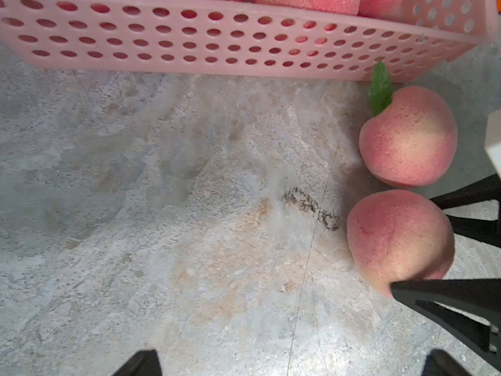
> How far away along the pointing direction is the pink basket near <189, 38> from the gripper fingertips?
0.138 m
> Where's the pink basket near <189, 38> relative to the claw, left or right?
left
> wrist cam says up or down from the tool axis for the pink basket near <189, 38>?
up
